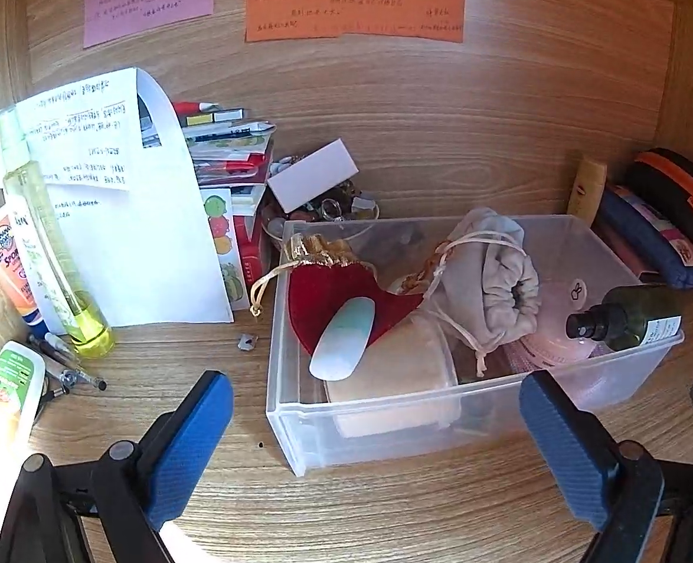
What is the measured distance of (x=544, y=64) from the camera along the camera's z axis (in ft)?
0.976

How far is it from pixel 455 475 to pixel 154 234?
0.260 metres

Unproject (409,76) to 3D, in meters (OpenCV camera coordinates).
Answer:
(0.058, -0.199, 0.308)

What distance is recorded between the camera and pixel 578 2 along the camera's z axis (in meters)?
0.246

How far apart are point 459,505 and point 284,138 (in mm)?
338

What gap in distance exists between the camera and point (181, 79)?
11.21 inches

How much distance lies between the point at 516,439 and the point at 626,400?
0.104 metres

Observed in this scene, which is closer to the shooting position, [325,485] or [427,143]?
[325,485]

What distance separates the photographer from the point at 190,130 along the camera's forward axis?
25.4 centimetres

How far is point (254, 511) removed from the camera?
6.80 inches

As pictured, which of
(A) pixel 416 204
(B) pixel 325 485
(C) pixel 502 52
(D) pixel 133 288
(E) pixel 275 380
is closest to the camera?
(E) pixel 275 380

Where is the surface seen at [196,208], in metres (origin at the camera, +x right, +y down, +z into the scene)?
(-0.104, -0.050, 0.231)

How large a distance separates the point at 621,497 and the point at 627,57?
0.488m

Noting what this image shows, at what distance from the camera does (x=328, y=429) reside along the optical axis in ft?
0.517

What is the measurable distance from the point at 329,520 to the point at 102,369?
22.0 centimetres

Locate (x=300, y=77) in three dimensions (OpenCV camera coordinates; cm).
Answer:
(-4.7, -19.0, 30.0)

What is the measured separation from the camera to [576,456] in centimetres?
6.6

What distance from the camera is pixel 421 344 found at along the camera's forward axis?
0.180 meters

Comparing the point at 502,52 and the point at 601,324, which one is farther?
the point at 502,52

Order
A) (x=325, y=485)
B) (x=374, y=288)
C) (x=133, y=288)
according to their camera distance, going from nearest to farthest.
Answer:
(x=325, y=485)
(x=374, y=288)
(x=133, y=288)

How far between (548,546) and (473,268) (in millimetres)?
175

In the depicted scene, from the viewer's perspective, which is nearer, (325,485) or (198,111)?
(325,485)

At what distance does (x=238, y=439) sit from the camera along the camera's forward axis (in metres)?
0.211
